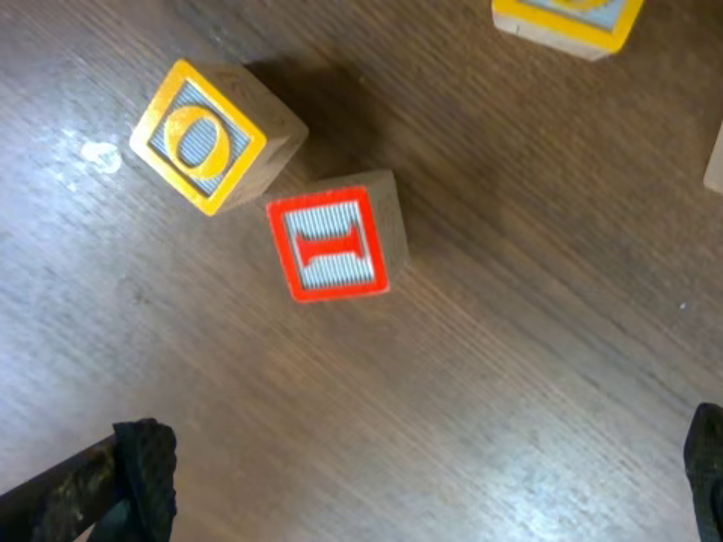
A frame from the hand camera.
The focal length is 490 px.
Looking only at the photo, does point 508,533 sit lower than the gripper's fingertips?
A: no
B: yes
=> B
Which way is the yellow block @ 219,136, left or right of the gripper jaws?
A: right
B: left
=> B
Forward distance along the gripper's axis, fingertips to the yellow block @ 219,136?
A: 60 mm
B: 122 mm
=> A
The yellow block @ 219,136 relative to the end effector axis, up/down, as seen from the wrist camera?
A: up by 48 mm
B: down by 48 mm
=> A
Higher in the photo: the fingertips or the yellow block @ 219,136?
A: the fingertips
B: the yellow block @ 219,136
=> B
